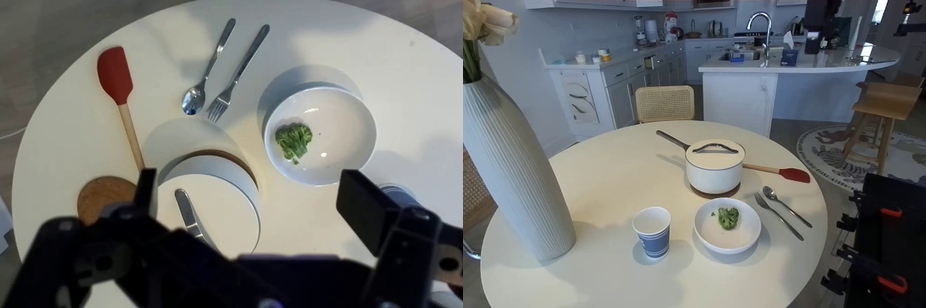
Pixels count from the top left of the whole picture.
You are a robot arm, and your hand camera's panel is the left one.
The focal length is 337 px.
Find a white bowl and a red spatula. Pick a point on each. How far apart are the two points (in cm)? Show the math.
White bowl: pixel (341, 156), depth: about 60.8 cm
Red spatula: pixel (115, 74), depth: about 62.3 cm
Gap in the image plane: about 43.8 cm
Depth gap = 62.3 - 60.8 = 1.5 cm
Straight-line distance = sqrt(gap in the image plane^2 + depth gap^2) = sqrt(43.8^2 + 1.5^2) = 43.8 cm
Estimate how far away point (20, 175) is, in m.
0.779
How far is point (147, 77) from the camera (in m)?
0.639
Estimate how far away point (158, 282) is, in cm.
9.7
